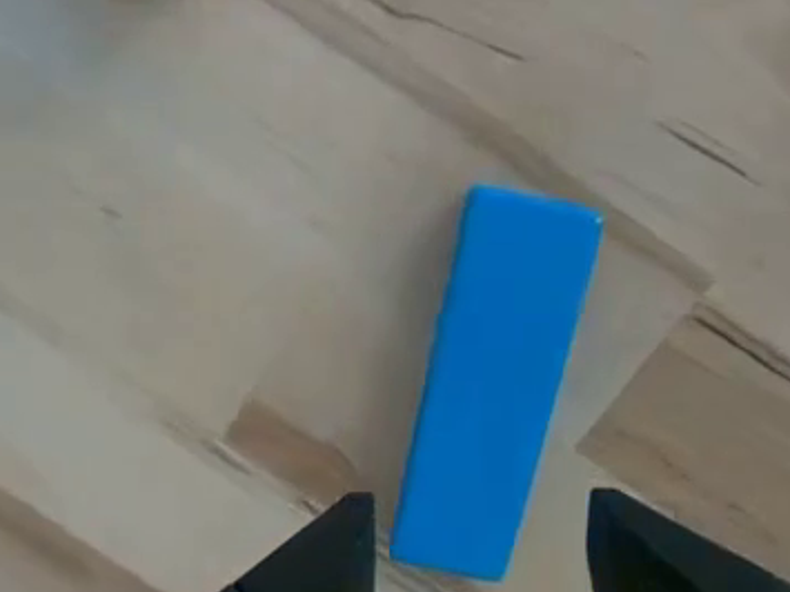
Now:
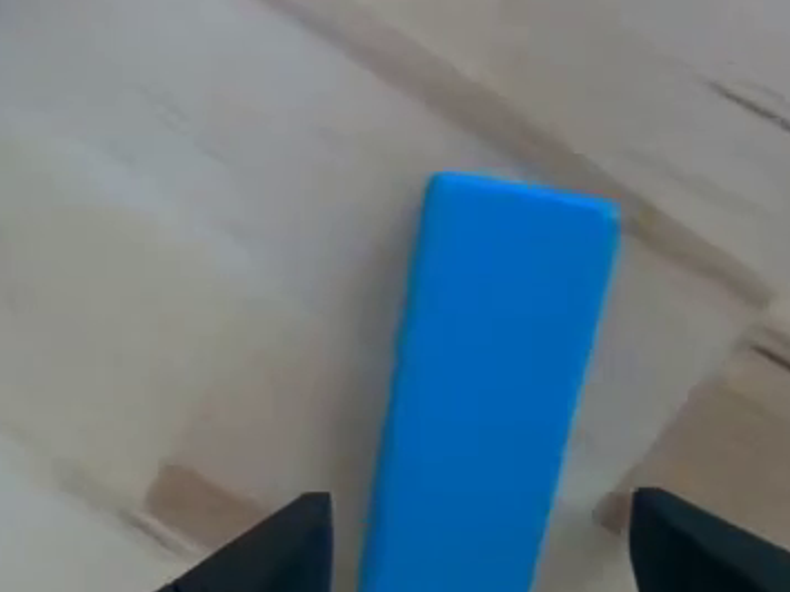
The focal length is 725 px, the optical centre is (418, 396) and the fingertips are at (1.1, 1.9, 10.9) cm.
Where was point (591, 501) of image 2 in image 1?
[576, 435]
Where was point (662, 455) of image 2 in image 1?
[630, 400]
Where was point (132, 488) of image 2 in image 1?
[216, 424]
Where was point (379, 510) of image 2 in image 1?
[417, 448]
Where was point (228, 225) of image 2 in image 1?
[303, 219]
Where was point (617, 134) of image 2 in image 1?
[596, 159]
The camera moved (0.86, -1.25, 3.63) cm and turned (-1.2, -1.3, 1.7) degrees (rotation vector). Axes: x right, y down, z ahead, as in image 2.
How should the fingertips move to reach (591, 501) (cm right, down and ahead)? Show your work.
Match in image 1: (576, 435)
Lens distortion: small
Corrected for the turn = (576, 435) rotated by (1.2, 1.3, -1.7) degrees = (594, 415)
Shift in y = 415 - 501 = -86 px
Pixels from centre = 415 - 396 = 19 px
Depth = (focal length · move down - pixels from centre · move ahead) / shift = (725 · (-1.25) - 19 · 3.63) / (-86) = (-906.25 - 68.97) / (-86) = -975.22 / (-86) = 11.3 cm
Right of the camera = (x - centre x) · depth / focal length = (591 - 418) · 11.3 / 725 = 2.7 cm
Down from the camera = (y - centre y) · depth / focal length = (501 - 396) · 11.3 / 725 = 1.6 cm
From the fingertips = (right, down, depth) - fingertips = (2.7, 1.6, 11.3) - (1.1, 1.9, 10.9) = (1.6, -0.3, 0.4) cm
Between the fingers? yes
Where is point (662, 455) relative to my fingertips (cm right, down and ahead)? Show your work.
Match in image 1: (630, 400)
Lens distortion: small
Corrected for the turn = (630, 400) rotated by (1.2, 1.3, -1.7) degrees = (648, 378)
Shift in y = 378 - 455 = -77 px
Pixels from centre = 378 - 396 = -18 px
Depth = (focal length · move down - pixels from centre · move ahead) / shift = (725 · (-1.25) - (-18) · 3.63) / (-77) = (-906.25 - (-65.34)) / (-77) = -840.91 / (-77) = 10.9 cm
Right of the camera = (x - centre x) · depth / focal length = (662 - 418) · 10.9 / 725 = 3.7 cm
Down from the camera = (y - centre y) · depth / focal length = (455 - 396) · 10.9 / 725 = 0.9 cm
From the fingertips = (right, down, depth) - fingertips = (3.7, 0.9, 10.9) - (1.1, 1.9, 10.9) = (2.6, -1.0, 0.0) cm
Between the fingers? maybe
